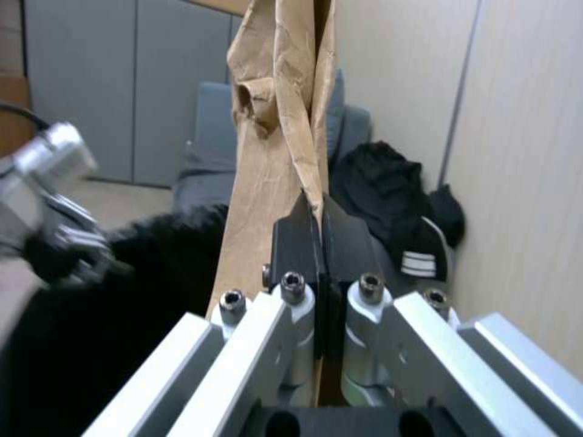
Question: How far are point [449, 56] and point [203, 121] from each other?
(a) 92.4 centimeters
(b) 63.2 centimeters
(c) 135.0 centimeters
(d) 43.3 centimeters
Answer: c

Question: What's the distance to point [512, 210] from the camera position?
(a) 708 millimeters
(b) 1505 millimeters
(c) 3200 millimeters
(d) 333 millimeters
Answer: a

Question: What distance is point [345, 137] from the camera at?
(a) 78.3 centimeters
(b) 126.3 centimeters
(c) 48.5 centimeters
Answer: b

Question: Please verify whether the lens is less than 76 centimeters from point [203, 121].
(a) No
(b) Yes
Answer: a

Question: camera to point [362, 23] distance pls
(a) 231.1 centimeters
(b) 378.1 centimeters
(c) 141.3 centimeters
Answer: c

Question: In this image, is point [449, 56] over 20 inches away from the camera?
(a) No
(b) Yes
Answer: b

